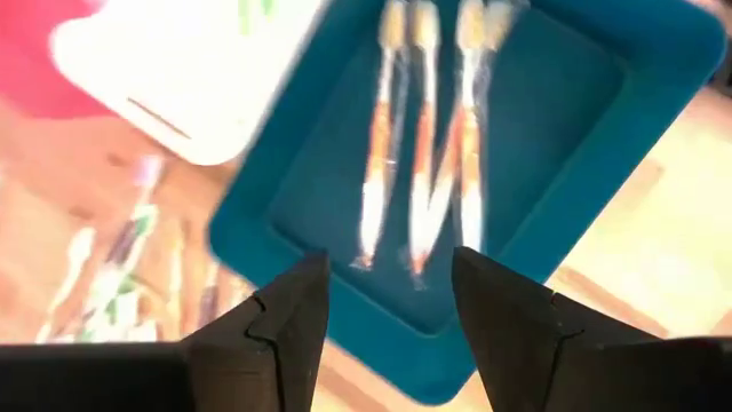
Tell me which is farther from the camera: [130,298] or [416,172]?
[130,298]

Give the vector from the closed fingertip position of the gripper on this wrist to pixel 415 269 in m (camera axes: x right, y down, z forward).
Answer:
(0.025, 0.027, 0.155)

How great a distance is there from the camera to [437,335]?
0.28m

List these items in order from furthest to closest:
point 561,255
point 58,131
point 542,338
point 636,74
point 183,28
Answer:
point 58,131 > point 183,28 > point 636,74 > point 561,255 > point 542,338

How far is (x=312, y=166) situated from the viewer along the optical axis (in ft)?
0.93

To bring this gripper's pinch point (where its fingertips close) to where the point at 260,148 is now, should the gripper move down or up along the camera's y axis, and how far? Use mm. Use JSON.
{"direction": "up", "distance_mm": 54}

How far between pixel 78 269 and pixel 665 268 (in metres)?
0.48

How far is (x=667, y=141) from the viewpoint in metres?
0.24

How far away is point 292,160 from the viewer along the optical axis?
28.4cm

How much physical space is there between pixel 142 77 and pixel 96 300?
0.22 metres

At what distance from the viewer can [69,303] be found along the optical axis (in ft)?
1.16

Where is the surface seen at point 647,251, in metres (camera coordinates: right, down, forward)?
(0.188, 0.031, 0.246)

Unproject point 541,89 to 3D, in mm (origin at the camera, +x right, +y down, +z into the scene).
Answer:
(116, -76, 245)

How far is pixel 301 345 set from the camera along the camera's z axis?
75 mm

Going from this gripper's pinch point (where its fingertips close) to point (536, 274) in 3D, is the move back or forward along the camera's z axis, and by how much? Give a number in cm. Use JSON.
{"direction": "forward", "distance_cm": 10.0}

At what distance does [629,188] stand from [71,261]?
46.4 centimetres

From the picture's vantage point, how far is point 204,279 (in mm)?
318

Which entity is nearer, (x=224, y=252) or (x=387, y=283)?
(x=224, y=252)

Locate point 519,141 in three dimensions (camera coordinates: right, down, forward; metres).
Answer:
(0.105, -0.043, 0.252)

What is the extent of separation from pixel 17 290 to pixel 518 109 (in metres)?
0.48

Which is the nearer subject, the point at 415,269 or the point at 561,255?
the point at 561,255

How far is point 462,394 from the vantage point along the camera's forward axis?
28.5 centimetres

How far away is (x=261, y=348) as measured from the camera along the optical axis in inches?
2.20

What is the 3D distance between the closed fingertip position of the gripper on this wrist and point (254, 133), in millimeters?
141

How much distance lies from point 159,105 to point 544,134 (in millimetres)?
265

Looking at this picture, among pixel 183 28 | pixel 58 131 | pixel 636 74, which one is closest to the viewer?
pixel 636 74

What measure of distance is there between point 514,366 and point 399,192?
0.652ft
